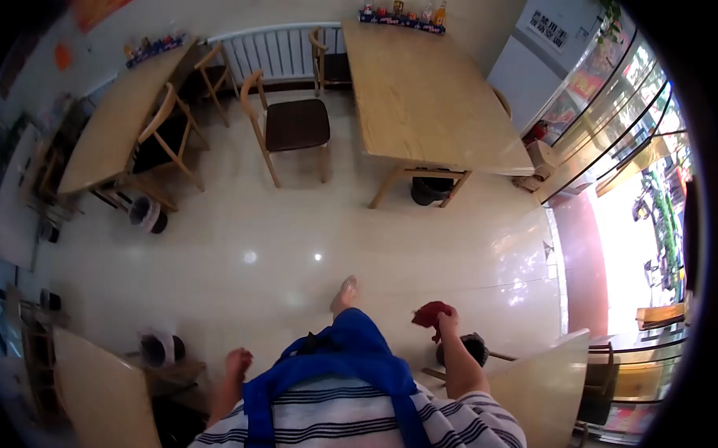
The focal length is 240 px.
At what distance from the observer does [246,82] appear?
878 millimetres

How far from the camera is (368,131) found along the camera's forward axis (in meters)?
0.80

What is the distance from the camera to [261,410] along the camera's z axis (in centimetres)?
17.9

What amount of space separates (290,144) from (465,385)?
1.17 meters

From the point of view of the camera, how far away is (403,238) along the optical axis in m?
1.57

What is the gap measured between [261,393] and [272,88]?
2057 millimetres

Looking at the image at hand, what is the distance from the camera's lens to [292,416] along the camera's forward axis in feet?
0.61

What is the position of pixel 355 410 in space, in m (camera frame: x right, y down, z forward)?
(0.002, 0.196, 0.200)

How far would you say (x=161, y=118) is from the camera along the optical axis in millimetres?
774

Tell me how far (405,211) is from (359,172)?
1.239ft

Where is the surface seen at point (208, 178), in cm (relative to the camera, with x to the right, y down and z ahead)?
(-98.8, -32.1, 136.6)

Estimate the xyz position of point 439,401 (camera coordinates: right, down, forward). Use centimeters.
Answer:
(10.5, 20.9, 22.3)

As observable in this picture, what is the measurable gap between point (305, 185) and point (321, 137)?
37.6 centimetres

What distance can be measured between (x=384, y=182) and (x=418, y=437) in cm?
135.3

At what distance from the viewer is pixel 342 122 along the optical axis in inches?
63.51

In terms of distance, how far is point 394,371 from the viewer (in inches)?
10.86

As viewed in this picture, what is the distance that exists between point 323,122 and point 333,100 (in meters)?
0.63

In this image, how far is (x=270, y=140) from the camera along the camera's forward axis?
1118 mm
